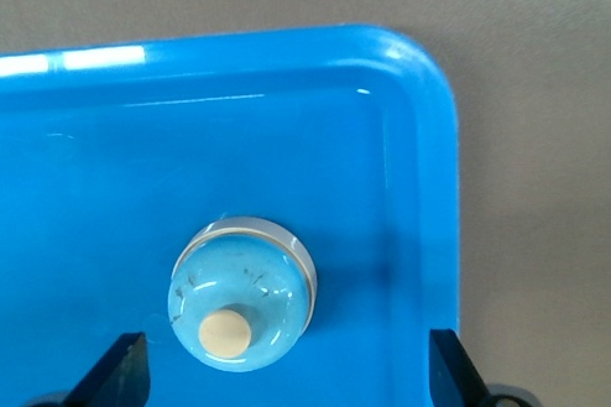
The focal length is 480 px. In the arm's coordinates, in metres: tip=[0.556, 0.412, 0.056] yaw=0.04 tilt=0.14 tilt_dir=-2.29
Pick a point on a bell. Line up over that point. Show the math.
Bell: at (245, 291)
Spot straight below the gripper: (298, 301)
Error right in the picture ≈ -0.020 m
Error up in the picture ≈ 0.008 m
Picture right, in the arm's axes = (cos(yaw), sin(yaw)) = (cos(0.04), sin(0.04)) = (0.999, 0.040)
Picture up, in the arm's axes = (-sin(yaw), cos(yaw)) = (-0.040, 0.999)
Move = error right × picture right + error up × picture up = -0.020 × (0.999, 0.040) + 0.008 × (-0.040, 0.999) = (-0.020, 0.007) m
Target = tip + move = (0.556, 0.412) + (-0.020, 0.007) = (0.536, 0.419) m
Length of the move = √((-0.020)² + 0.007²) = 0.021 m
Lined up to begin with (within 0.02 m)? 0.021 ≥ 0.02, so no
